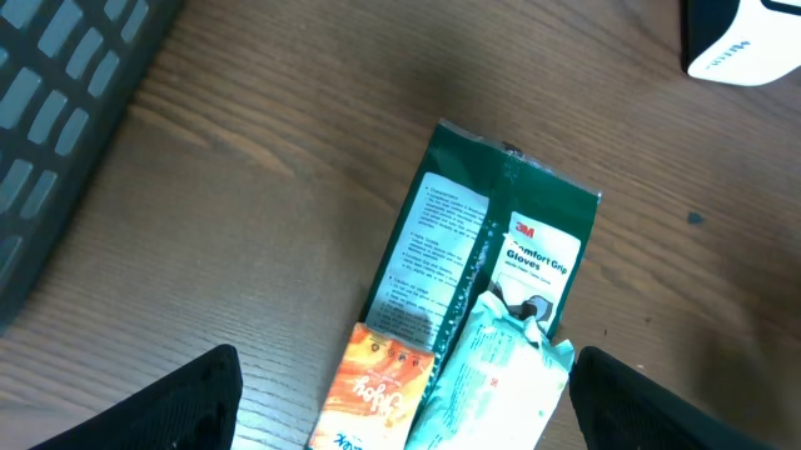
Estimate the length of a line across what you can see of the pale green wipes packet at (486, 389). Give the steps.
Physical size ≈ 7.3 cm
Edge pixels: (445, 369), (548, 419)
Size in pixels = √((548 - 445)² + (419 - 369)²) = 114 px
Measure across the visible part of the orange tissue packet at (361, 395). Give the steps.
Physical size ≈ 5.0 cm
Edge pixels: (331, 384), (413, 416)
Size in pixels = √((413 - 331)² + (416 - 384)²) = 88 px
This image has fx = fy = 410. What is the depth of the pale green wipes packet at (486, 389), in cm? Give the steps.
Depth = focal length · physical size / size in pixels = 410 · 7.3 / 114 = 26.3 cm
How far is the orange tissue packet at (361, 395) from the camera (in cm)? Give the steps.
Depth = focal length · physical size / size in pixels = 410 · 5.0 / 88 = 23.3 cm
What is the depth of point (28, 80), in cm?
16.7
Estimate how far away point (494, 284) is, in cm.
28.1
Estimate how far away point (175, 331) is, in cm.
25.5
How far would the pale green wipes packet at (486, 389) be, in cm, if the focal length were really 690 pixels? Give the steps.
Depth = focal length · physical size / size in pixels = 690 · 7.3 / 114 = 44.2 cm
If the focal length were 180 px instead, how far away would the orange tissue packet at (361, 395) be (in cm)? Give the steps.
Depth = focal length · physical size / size in pixels = 180 · 5.0 / 88 = 10.2 cm
